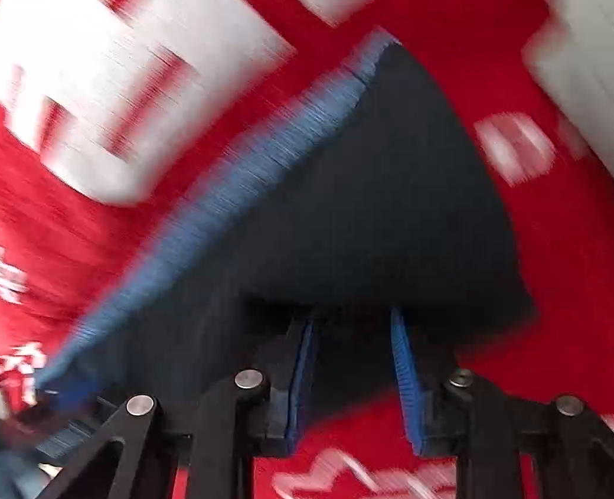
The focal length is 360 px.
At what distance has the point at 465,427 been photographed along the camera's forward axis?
0.066 metres

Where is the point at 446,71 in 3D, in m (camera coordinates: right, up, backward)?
(0.074, 0.096, -0.170)

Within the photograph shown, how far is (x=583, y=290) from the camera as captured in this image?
0.382ft

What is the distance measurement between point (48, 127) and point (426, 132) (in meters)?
0.221

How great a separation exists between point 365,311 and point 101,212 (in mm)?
231

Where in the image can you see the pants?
(361, 192)

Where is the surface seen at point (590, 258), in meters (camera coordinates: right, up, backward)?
(0.116, -0.007, -0.118)

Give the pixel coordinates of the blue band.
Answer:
(243, 182)

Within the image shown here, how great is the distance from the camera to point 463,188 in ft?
0.354

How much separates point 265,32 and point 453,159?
0.112m

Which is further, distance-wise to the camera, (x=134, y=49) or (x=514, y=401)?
(x=134, y=49)

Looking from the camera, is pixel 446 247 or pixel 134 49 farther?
pixel 134 49

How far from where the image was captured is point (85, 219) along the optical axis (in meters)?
0.260

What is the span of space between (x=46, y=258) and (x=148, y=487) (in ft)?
1.141

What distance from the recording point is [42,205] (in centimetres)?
23.8

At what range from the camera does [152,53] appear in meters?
0.155

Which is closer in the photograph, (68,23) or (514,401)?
(514,401)

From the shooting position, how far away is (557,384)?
113 mm

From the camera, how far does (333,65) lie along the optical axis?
0.561 feet
